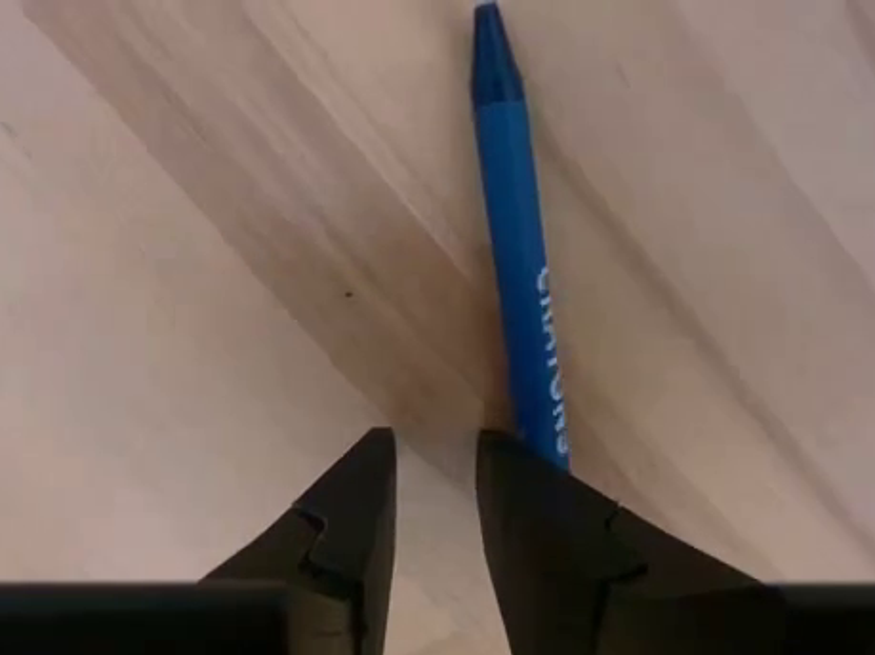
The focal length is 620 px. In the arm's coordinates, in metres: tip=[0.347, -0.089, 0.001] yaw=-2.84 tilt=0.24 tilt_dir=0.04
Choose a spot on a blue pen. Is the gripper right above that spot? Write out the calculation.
Blue pen: at (500, 113)
Going straight down, the gripper lands at: (446, 445)
Gap right in the picture ≈ 0.007 m
Gap up in the picture ≈ 0.056 m
Picture right, in the arm's axes = (cos(yaw), sin(yaw)) = (cos(-2.84), sin(-2.84)) = (-0.955, -0.297)
Picture up, in the arm's axes = (-sin(yaw), cos(yaw)) = (0.297, -0.955)
Move = gap right * picture right + gap up * picture up = 0.007 * (-0.955, -0.297) + 0.056 * (0.297, -0.955) = (0.010, -0.056) m
Target = tip + move = (0.347, -0.089) + (0.010, -0.056) = (0.357, -0.145) m
Length of the move = sqrt(0.010^2 + (-0.056)^2) = 0.057 m
Lined up (within 0.02 m)? 0.057 >= 0.02, so no
